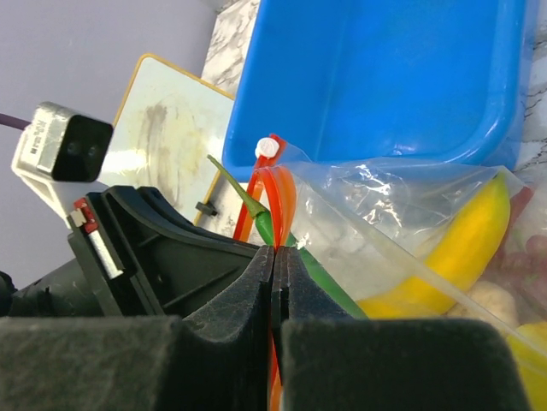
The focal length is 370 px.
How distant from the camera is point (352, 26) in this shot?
1.659 feet

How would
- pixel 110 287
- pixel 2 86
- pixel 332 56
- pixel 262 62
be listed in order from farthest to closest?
pixel 2 86 > pixel 332 56 > pixel 262 62 > pixel 110 287

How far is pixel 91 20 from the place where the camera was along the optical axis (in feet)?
2.498

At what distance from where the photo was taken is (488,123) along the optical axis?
21.0 cm

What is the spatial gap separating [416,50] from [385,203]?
25.2 cm

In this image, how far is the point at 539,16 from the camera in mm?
322

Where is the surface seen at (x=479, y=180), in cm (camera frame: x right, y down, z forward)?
(14.1, -1.7, 24.3)

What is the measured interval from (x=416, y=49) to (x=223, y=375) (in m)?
0.451

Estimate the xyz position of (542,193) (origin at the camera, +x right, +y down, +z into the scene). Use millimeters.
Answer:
(219, -10, 287)

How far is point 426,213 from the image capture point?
0.255 metres

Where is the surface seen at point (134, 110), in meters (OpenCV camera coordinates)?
(-0.238, -0.164, 0.651)

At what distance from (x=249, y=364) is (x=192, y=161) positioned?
1.985ft

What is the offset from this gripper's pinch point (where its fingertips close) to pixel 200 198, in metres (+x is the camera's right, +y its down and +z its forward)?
(-0.127, -0.032, 0.501)

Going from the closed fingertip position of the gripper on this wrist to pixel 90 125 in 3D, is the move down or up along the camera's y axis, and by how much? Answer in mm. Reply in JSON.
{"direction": "up", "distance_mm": 68}

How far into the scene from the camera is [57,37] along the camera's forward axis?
727mm

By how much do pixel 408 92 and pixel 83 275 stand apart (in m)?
0.364

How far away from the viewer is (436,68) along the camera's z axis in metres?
0.389

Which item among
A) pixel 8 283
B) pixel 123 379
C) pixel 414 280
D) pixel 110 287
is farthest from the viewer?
pixel 414 280

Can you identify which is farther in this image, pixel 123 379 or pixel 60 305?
pixel 60 305

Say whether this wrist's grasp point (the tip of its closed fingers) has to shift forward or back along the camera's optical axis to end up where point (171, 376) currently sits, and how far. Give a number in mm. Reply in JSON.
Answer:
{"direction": "back", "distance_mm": 114}

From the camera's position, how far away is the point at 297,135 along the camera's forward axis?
1.576 feet

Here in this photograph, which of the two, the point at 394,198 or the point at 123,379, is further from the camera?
the point at 394,198

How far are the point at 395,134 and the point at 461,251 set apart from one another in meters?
0.199

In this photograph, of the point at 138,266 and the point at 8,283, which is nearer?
the point at 138,266

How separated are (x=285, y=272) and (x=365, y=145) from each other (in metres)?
0.355

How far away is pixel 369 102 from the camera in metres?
0.451

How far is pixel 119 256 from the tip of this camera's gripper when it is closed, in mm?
102
